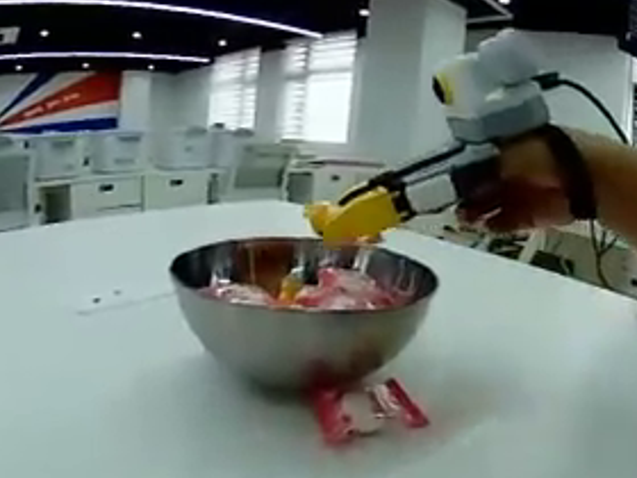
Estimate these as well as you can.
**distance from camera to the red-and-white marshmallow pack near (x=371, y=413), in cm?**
29.2

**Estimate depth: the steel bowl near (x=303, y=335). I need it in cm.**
27.3

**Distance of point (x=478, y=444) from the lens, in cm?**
28.7

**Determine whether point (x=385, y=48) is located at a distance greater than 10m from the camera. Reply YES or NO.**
NO

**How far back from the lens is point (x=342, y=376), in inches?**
11.9

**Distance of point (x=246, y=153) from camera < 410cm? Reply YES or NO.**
YES

